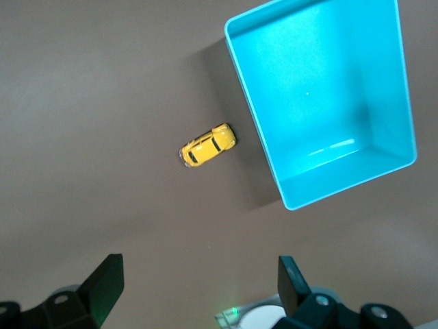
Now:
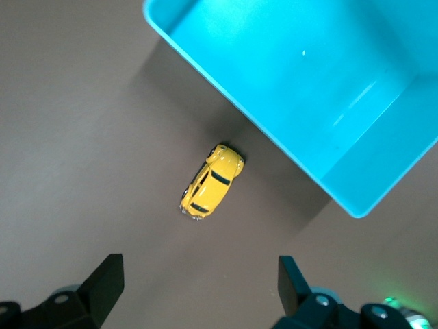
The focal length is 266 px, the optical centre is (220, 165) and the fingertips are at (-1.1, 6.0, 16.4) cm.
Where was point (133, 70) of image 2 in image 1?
[195, 49]
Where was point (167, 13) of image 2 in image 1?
[236, 25]
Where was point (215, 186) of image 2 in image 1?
[210, 148]
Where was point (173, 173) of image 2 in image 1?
[186, 126]
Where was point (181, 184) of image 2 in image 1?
[188, 137]
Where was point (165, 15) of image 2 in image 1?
[235, 26]
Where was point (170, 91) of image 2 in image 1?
[212, 73]
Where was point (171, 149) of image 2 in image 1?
[193, 110]
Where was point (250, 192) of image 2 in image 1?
[229, 165]
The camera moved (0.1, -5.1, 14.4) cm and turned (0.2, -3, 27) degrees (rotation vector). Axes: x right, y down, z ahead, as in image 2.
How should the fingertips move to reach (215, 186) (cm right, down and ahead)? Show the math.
Same point in image 1: (210, 148)
Lens distortion: small
With the camera's turn undone = (210, 148) rotated by (-0.2, 3, -27) degrees = (217, 152)
Shift in y = 152 - 186 = -34 px
Pixels from centre = 152 - 165 = -13 px
Depth = (focal length × move down - pixels from centre × move ahead) / shift = (266 × (-5.1) - (-13) × 14.4) / (-34) = (-1356.6 - (-187.2)) / (-34) = -1169.4 / (-34) = 34.4 cm
Right of the camera = (x - centre x) × depth / focal length = (215 - 220) × 34.4 / 266 = -0.6 cm
Down from the camera = (y - centre y) × depth / focal length = (186 - 165) × 34.4 / 266 = 2.7 cm
Offset = (right, down, depth) - fingertips = (-0.6, 2.7, 34.4) - (-1.1, 6.0, 16.4) = (0.5, -3.3, 18.0) cm
Between the fingers? no
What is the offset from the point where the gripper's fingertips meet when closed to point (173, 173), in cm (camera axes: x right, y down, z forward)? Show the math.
Same point in image 1: (186, 126)
Lens distortion: small
With the camera's turn undone = (186, 126) rotated by (-0.2, 3, -27) degrees = (186, 144)
Shift in y = 144 - 173 = -29 px
Pixels from centre = 144 - 165 = -21 px
Depth = (focal length × move down - pixels from centre × move ahead) / shift = (266 × (-5.1) - (-21) × 14.4) / (-29) = (-1356.6 - (-302.4)) / (-29) = -1054.2 / (-29) = 36.4 cm
Right of the camera = (x - centre x) × depth / focal length = (173 - 220) × 36.4 / 266 = -6.4 cm
Down from the camera = (y - centre y) × depth / focal length = (173 - 165) × 36.4 / 266 = 1.1 cm
Offset = (right, down, depth) - fingertips = (-6.4, 1.1, 36.4) - (-1.1, 6.0, 16.4) = (-5.3, -4.9, 20.0) cm
Between the fingers? no
